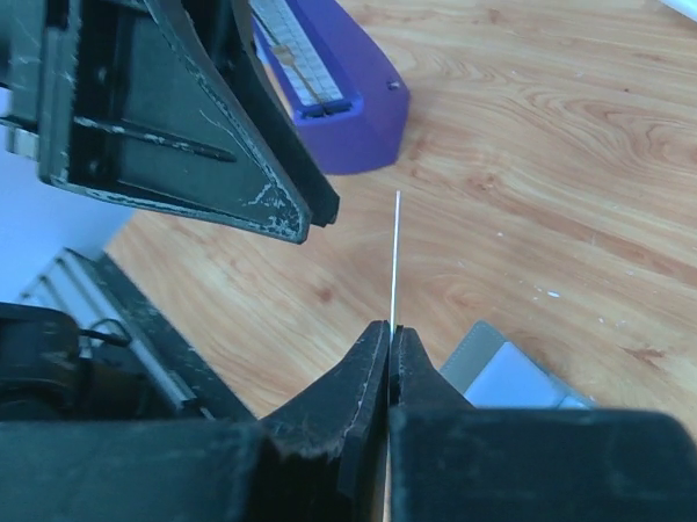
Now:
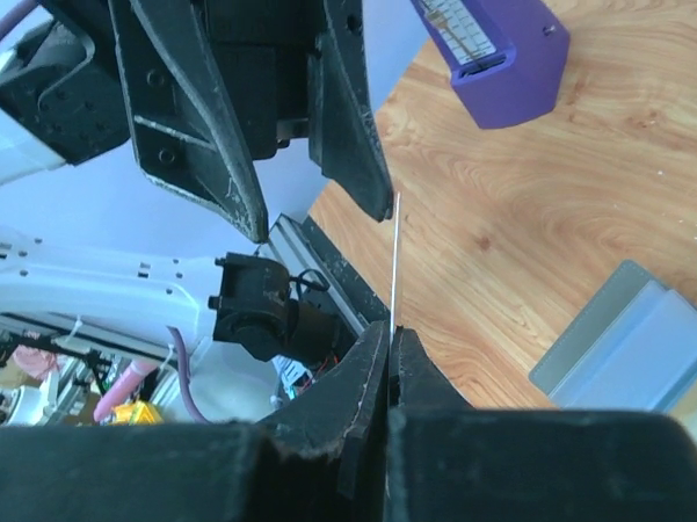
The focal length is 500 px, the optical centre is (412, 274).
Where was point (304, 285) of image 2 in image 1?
[98, 340]
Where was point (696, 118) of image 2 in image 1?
[528, 187]
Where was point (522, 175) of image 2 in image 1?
[365, 226]
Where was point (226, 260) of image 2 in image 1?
out of view
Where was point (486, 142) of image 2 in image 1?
hidden
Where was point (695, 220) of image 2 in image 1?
[532, 281]
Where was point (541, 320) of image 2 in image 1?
hidden
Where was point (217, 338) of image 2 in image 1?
out of view
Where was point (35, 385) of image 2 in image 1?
out of view
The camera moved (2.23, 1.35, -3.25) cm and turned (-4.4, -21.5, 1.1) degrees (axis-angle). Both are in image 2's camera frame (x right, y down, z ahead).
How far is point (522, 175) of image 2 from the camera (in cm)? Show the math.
Match in image 1: (365, 226)
Lens distortion: small
Without the rotation = (365, 226) rotated by (4.4, 21.5, -1.1) degrees = (556, 183)
Disparity in x = 556 - 522 = 34 px
Pixels from centre = 556 - 412 = 144 px
Depth = (focal length * move right - pixels from centre * move ahead) / disparity = (500 * 2.23 - 144 * (-3.25)) / 34 = (1115 - (-468)) / 34 = 1583 / 34 = 46.6 cm
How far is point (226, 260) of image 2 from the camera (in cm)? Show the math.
Match in image 1: out of view, so can't triangulate
Depth by eye: about 47.9 cm
